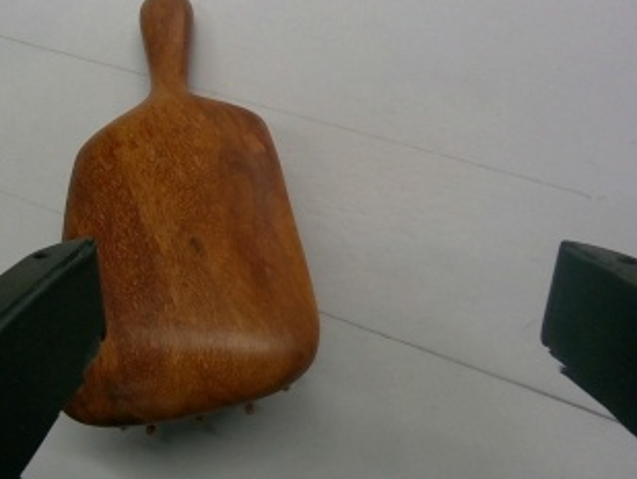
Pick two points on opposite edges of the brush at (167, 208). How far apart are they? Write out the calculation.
Real span ≈ 8.1 cm
Edges: (66, 210), (289, 207)
Span in pixels = sqrt((289 - 66)^2 + (210 - 207)^2) = 223 px
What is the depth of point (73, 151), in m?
0.229
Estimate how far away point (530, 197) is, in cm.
20.3
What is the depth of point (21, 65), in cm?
26.1
